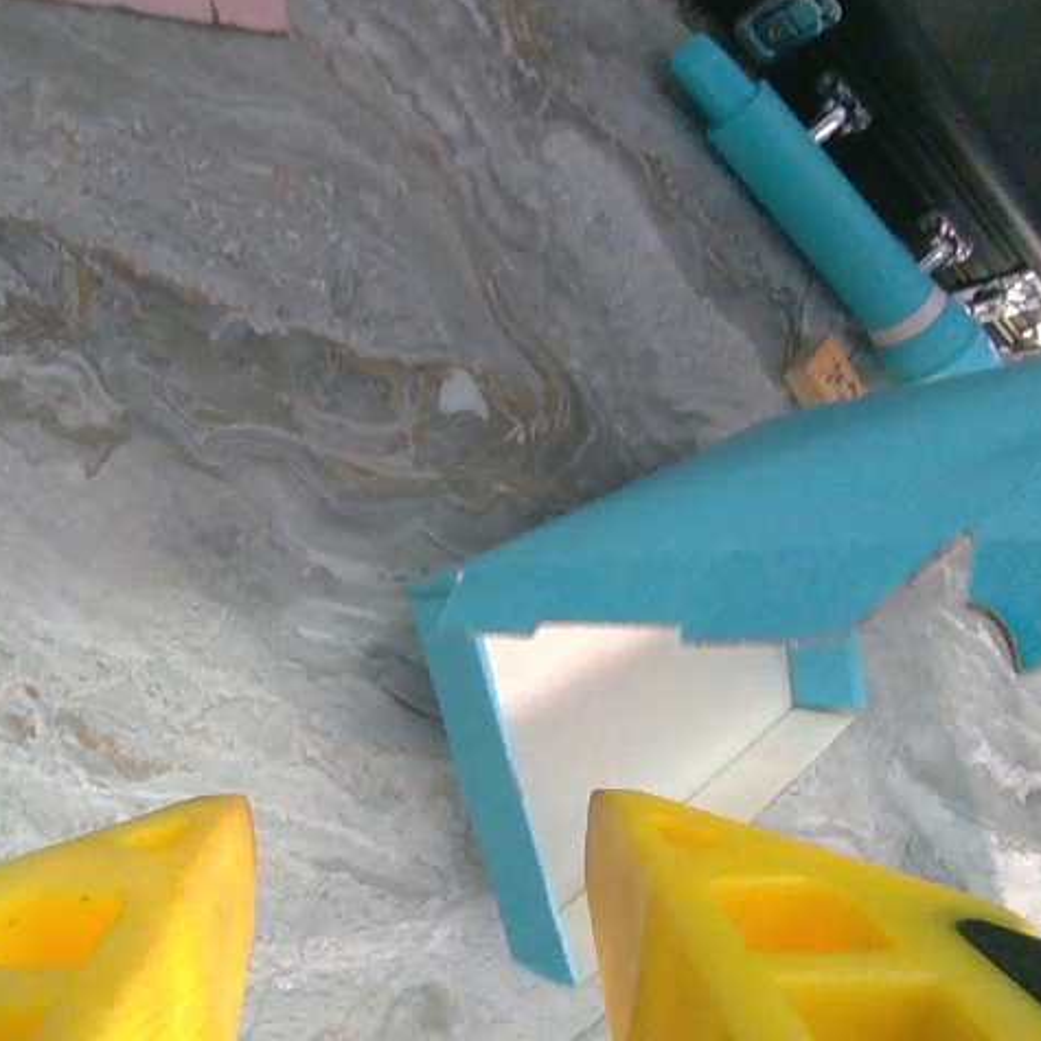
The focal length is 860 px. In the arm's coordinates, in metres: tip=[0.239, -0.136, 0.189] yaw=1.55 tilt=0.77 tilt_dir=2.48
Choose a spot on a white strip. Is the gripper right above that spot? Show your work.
White strip: at (888, 338)
Going straight down, the gripper lands at: (105, 716)
Offset right in the picture ≈ 0.358 m
Offset up in the picture ≈ 0.169 m
Picture right, in the arm's axes = (cos(yaw), sin(yaw)) = (cos(1.55), sin(1.55)) = (0.021, 1.000)
Picture up, in the arm's axes = (-sin(yaw), cos(yaw)) = (-1.000, 0.021)
Move = offset right · picture right + offset up · picture up = 0.358 · (0.021, 1.000) + 0.169 · (-1.000, 0.021) = (-0.161, 0.362) m
New position = tip + move = (0.239, -0.136) + (-0.161, 0.362) = (0.078, 0.226) m
Distance to move = √((-0.161)² + 0.362²) = 0.396 m
Lined up (within 0.02 m)? 0.396 ≥ 0.02, so no
